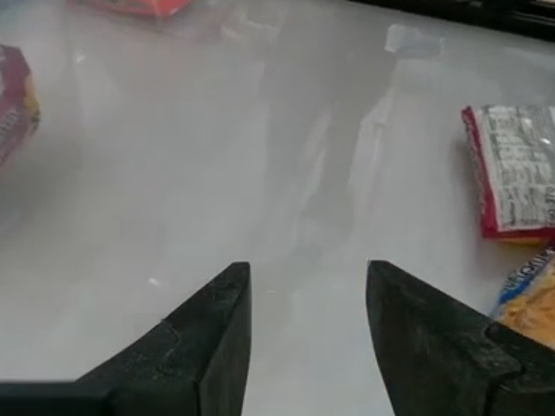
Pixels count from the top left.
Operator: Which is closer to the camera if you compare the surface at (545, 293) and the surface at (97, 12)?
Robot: surface at (545, 293)
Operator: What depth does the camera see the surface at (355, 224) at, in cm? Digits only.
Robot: 31.9
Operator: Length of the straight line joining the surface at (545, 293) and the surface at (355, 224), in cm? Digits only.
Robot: 11.7
